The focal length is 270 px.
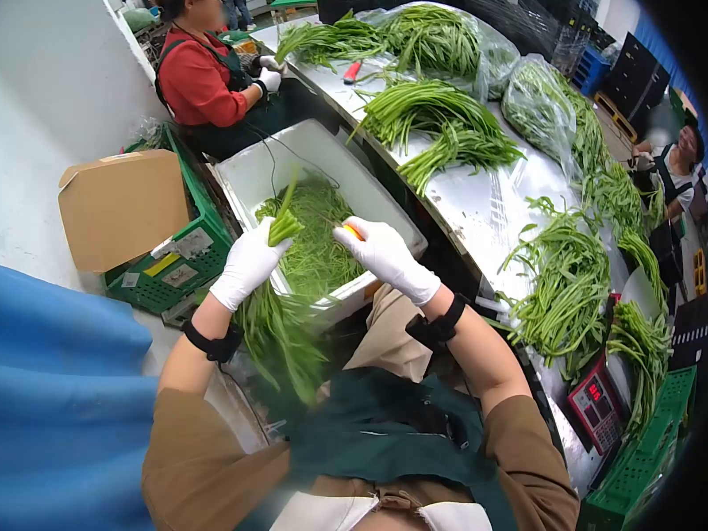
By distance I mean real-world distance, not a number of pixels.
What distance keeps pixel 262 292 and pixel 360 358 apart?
0.816ft

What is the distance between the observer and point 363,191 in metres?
0.893

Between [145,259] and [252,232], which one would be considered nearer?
[252,232]

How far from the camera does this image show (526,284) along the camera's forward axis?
0.518 meters

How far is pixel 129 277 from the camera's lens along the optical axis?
1.849 feet

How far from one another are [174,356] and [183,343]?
2.6cm

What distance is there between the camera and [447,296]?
0.357 metres

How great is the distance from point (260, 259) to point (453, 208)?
433 millimetres

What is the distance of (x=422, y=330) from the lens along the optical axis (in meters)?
0.405

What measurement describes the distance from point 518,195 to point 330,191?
78.5 cm

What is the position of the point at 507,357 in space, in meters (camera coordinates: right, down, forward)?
(0.219, 0.126, 0.322)

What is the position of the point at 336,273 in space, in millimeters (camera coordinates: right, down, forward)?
(-65, 29, 1025)

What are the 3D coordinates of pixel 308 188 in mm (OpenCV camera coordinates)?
(-201, -346, 1179)

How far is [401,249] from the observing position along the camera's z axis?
393mm

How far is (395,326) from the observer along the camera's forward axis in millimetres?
544

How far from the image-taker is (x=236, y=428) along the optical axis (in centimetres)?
85.7

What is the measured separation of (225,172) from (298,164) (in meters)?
0.345

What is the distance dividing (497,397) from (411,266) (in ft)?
0.743

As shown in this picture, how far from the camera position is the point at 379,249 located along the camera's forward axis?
0.380 m
